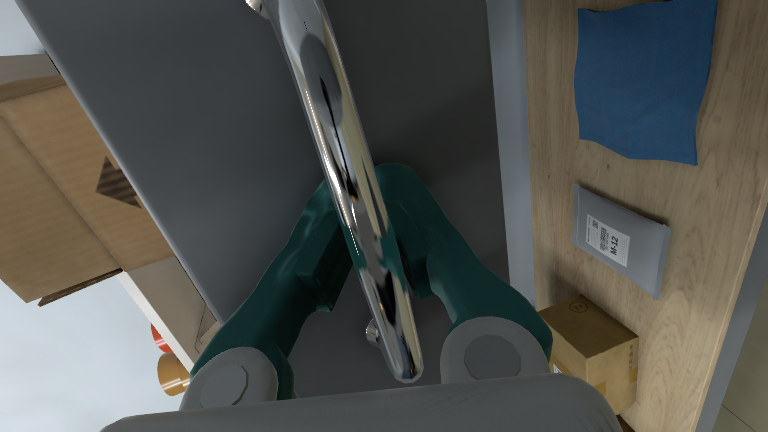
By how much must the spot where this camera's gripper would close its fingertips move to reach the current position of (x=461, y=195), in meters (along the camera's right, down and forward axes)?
(0.034, 0.000, 0.015)

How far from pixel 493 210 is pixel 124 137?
0.409 ft

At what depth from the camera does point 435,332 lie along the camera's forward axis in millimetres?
165

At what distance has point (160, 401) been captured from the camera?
1.08 m

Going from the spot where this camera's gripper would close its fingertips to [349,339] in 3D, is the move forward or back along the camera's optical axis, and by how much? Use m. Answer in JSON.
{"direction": "forward", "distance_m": 0.030}

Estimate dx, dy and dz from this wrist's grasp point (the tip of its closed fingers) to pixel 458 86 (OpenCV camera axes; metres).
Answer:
(0.029, -0.035, -0.004)

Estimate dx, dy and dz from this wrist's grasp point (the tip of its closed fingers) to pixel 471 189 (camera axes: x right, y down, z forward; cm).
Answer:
(3.7, -0.2, 1.5)

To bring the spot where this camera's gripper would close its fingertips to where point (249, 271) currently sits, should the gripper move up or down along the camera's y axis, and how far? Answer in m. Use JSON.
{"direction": "down", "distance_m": 0.027}

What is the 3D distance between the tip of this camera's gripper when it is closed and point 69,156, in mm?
307

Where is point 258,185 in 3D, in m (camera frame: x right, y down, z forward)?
(-0.040, -0.010, 0.115)

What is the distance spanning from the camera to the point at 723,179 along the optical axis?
1.770 ft

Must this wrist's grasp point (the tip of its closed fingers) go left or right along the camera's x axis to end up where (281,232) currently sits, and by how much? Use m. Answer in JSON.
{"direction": "left", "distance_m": 0.031}

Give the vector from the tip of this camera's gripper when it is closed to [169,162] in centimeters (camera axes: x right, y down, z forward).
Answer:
(-5.8, -0.8, -1.7)

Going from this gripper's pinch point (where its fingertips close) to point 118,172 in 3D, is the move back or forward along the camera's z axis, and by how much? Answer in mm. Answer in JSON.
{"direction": "forward", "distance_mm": 188}

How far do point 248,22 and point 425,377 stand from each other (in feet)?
0.53

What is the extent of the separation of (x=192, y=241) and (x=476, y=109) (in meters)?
0.10

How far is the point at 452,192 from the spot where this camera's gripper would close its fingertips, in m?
0.03

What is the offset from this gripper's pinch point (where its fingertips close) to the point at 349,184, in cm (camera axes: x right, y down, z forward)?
(-0.3, 0.1, -4.7)

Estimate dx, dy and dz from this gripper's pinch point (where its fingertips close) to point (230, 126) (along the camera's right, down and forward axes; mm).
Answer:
(-40, -18, -17)

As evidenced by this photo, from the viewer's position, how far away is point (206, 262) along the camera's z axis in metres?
0.12
